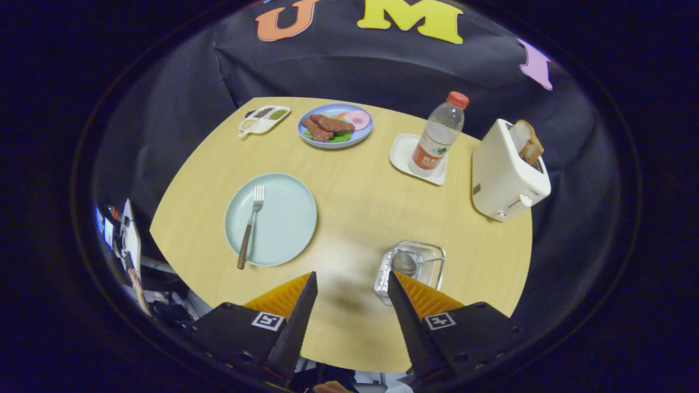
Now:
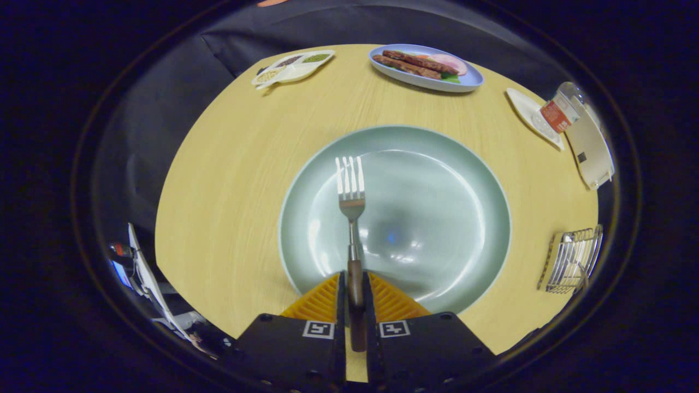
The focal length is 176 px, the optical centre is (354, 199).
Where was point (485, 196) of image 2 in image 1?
[311, 211]
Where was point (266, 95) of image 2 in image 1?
[243, 140]
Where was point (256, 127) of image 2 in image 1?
[233, 162]
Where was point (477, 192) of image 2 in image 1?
[308, 209]
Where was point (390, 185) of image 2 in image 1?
[270, 201]
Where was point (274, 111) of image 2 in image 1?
[243, 154]
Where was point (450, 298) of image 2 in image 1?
[280, 259]
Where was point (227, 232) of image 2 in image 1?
[207, 211]
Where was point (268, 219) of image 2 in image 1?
[225, 208]
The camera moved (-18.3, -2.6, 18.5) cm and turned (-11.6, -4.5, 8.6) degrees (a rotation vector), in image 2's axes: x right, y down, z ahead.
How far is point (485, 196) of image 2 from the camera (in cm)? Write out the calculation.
In image 1: (311, 211)
Lens distortion: too large to triangulate
Depth by eye ~ 13.7 cm
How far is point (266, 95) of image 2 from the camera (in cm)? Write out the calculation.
In image 1: (243, 140)
Lens distortion: too large to triangulate
Depth by eye ~ 23.3 cm
